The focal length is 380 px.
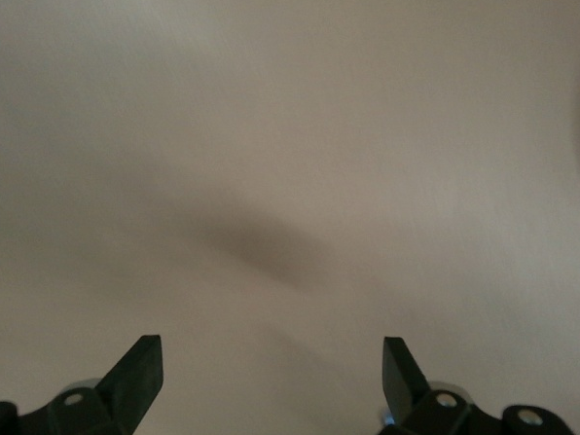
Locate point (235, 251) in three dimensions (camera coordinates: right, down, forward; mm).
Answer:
(-32, 20, 218)

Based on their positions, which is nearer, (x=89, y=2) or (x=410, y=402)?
(x=410, y=402)

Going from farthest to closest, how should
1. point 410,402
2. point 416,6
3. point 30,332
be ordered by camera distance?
point 30,332, point 416,6, point 410,402

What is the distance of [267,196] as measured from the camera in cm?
21.2

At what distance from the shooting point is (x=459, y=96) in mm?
201

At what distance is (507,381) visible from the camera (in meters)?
0.231

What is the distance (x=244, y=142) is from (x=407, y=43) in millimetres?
101

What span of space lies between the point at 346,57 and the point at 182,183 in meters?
0.112

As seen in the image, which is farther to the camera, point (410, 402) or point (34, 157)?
point (34, 157)

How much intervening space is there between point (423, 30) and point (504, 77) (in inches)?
1.99

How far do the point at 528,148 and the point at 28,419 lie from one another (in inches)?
9.69

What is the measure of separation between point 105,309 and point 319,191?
0.145 metres

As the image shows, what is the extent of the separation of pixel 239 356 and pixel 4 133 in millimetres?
183

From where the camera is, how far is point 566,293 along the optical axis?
0.722 ft

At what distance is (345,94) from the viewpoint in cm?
20.1

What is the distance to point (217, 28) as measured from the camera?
196 millimetres

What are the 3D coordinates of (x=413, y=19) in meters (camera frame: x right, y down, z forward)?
(0.064, -0.103, 0.194)

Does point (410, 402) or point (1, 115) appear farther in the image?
point (1, 115)

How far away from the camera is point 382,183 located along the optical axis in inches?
8.26

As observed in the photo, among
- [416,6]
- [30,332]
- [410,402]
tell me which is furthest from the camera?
[30,332]

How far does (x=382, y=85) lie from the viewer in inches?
7.88

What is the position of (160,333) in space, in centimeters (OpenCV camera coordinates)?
(-7.8, 7.0, 22.8)

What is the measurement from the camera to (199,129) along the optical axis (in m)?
0.206
